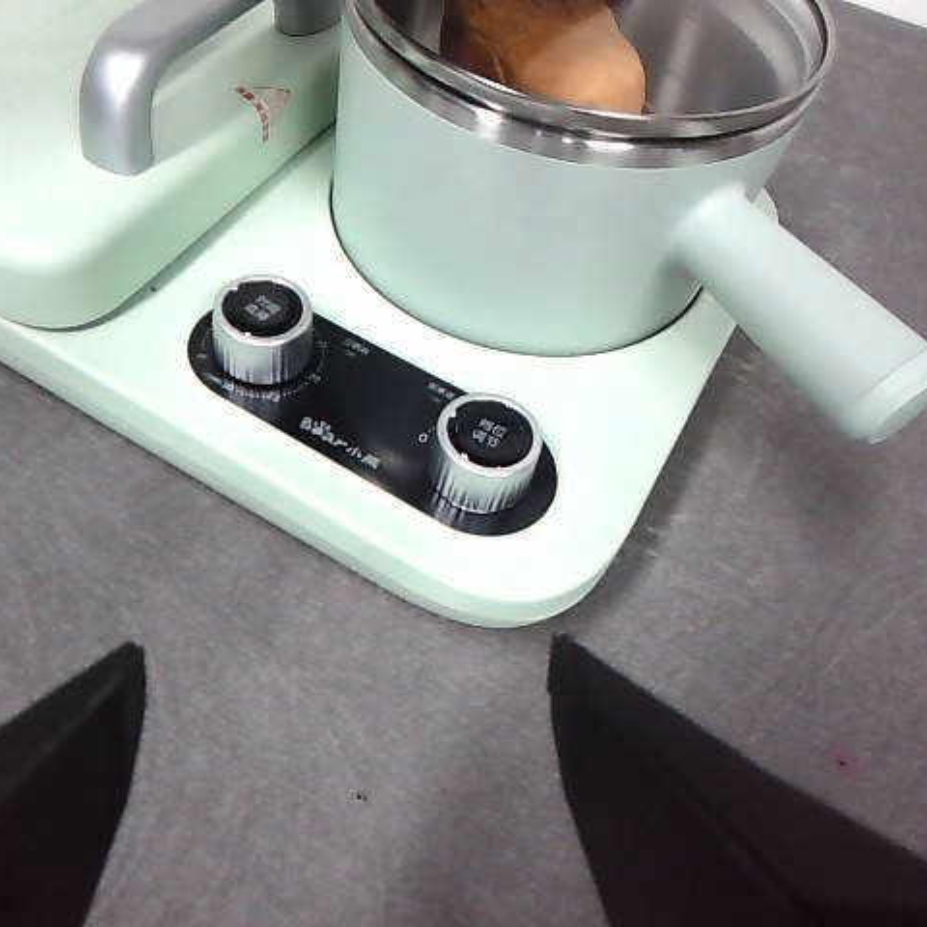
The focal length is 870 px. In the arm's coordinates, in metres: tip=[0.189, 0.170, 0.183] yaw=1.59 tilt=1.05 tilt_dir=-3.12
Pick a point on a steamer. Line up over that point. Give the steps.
Steamer: at (526, 213)
Going straight down, the gripper lands at: (340, 925)
Gap right in the image ≈ 0.053 m
Gap up in the image ≈ 0.170 m
Image right, in the arm's axes = (cos(yaw), sin(yaw)) = (cos(1.59), sin(1.59)) = (-0.019, 1.000)
Image up, in the arm's axes = (-sin(yaw), cos(yaw)) = (-1.000, -0.019)
Move = gap right * image right + gap up * image up = 0.053 * (-0.019, 1.000) + 0.170 * (-1.000, -0.019) = (-0.171, 0.050) m
New position = tip + move = (0.189, 0.170) + (-0.171, 0.050) = (0.018, 0.220) m
Length of the move = sqrt((-0.171)^2 + 0.050^2) = 0.178 m
Lined up before moving (within 0.02 m)? 0.178 >= 0.02, so no
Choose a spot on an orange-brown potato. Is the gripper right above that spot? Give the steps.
Orange-brown potato: at (541, 49)
Going straight down, the gripper lands at: (340, 925)
Gap right in the image ≈ 0.062 m
Gap up in the image ≈ 0.231 m
Image right, in the arm's axes = (cos(yaw), sin(yaw)) = (cos(1.59), sin(1.59)) = (-0.019, 1.000)
Image up, in the arm's axes = (-sin(yaw), cos(yaw)) = (-1.000, -0.019)
Move = gap right * image right + gap up * image up = 0.062 * (-0.019, 1.000) + 0.231 * (-1.000, -0.019) = (-0.232, 0.058) m
New position = tip + move = (0.189, 0.170) + (-0.232, 0.058) = (-0.043, 0.228) m
Length of the move = sqrt((-0.232)^2 + 0.058^2) = 0.239 m
Lined up (within 0.02 m)? 0.239 >= 0.02, so no
